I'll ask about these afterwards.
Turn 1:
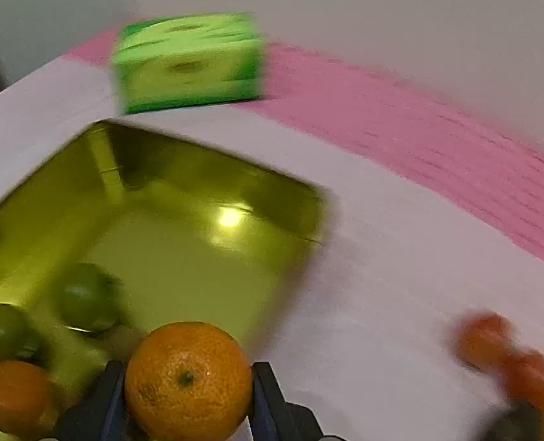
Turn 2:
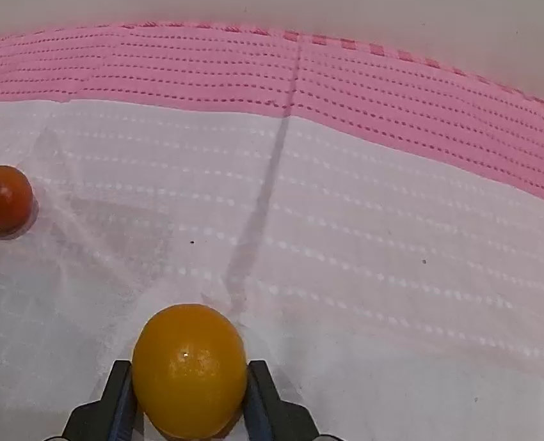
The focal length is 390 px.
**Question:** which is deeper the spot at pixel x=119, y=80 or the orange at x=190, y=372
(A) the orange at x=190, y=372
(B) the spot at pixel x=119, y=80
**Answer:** (B)

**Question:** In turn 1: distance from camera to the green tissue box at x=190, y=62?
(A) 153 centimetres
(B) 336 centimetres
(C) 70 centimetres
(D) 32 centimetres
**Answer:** (D)

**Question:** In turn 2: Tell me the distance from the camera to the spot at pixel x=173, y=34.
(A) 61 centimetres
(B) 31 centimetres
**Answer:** (B)

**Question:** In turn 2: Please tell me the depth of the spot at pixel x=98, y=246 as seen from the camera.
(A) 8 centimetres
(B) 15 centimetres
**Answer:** (B)

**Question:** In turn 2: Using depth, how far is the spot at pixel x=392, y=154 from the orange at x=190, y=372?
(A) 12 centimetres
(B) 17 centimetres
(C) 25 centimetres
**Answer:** (B)

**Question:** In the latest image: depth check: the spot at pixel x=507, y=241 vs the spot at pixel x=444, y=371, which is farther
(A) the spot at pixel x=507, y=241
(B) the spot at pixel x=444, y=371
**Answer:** (A)

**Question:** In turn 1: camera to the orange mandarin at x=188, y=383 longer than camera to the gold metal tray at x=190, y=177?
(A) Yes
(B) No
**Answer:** (B)

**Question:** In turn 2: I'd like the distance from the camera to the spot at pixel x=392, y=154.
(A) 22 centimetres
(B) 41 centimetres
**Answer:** (A)

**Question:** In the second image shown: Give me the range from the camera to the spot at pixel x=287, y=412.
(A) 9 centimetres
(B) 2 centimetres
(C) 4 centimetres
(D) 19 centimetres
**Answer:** (A)

